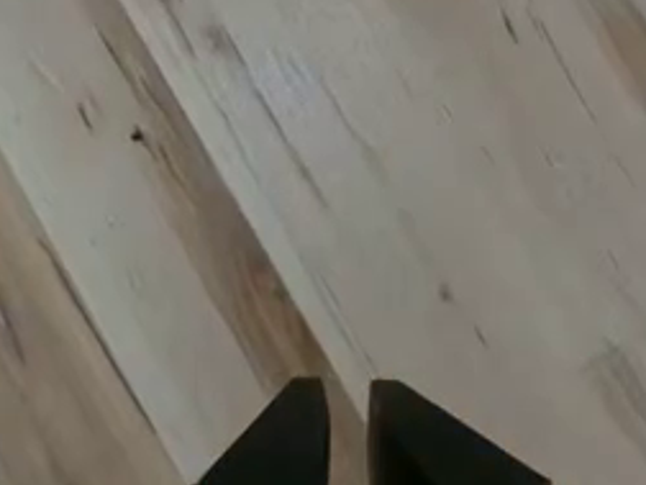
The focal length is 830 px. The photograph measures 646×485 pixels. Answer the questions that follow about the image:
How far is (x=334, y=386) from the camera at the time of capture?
0.193 m

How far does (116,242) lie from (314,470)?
134 millimetres

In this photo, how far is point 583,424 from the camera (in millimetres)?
187

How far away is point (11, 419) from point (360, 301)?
91 mm

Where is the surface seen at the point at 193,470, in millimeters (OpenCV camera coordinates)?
(-31, 54, 194)

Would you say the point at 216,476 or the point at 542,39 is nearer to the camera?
the point at 216,476

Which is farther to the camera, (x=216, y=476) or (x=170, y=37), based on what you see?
(x=170, y=37)

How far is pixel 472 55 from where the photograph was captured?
0.196 m

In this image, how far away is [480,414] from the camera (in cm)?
18.9

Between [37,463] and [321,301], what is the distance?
8.1 centimetres

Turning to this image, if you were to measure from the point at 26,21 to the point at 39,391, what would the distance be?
0.092 metres

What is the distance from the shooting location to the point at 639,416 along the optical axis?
0.610 feet

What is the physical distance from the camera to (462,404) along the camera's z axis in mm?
190

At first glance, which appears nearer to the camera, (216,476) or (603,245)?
(216,476)

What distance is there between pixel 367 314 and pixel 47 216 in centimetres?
8.2

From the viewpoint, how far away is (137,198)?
0.658 feet

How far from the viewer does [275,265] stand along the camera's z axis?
19.6cm

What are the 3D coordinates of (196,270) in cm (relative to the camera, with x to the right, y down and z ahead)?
(-3.1, 0.7, 19.8)

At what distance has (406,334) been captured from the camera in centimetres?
19.2

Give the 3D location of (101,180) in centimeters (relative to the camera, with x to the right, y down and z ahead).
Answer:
(-5.5, -1.5, 20.2)

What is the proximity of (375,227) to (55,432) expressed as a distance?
0.092 meters
